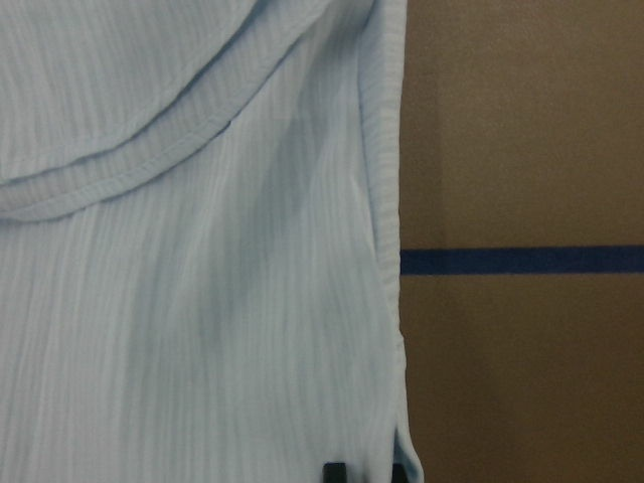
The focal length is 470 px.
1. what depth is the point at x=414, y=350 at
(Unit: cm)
about 17 cm
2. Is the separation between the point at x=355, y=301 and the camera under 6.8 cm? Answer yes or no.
no
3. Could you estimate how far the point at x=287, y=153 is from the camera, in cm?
about 18 cm
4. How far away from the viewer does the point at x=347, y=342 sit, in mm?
about 165 mm
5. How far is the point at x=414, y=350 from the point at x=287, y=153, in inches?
about 4 in
